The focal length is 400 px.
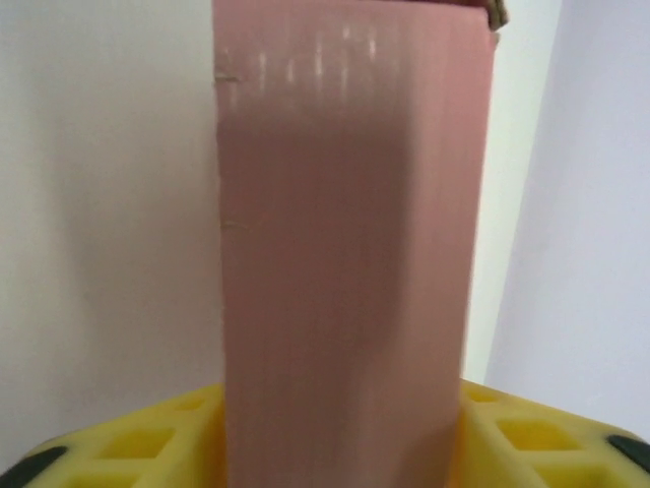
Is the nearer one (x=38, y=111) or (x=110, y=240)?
(x=38, y=111)

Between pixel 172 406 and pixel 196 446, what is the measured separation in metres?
0.01

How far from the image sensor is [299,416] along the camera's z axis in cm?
6.6

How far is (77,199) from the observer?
0.354ft

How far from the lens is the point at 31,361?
110mm

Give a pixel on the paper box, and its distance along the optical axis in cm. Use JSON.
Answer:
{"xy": [344, 203], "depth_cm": 5.9}

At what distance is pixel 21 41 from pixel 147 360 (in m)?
0.10

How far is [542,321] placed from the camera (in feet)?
1.64

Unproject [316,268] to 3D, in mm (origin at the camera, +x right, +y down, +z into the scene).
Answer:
(-2, 4, 60)

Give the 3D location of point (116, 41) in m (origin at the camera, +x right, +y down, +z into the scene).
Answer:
(-0.056, -0.054, 0.105)

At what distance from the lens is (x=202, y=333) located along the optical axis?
0.509 ft

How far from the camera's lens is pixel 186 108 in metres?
0.12

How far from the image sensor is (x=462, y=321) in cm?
6.9

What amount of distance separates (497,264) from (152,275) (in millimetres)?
421

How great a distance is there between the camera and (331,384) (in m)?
0.07

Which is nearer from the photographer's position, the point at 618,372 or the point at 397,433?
the point at 397,433

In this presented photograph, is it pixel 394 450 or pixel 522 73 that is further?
pixel 522 73

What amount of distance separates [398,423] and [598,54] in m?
0.48
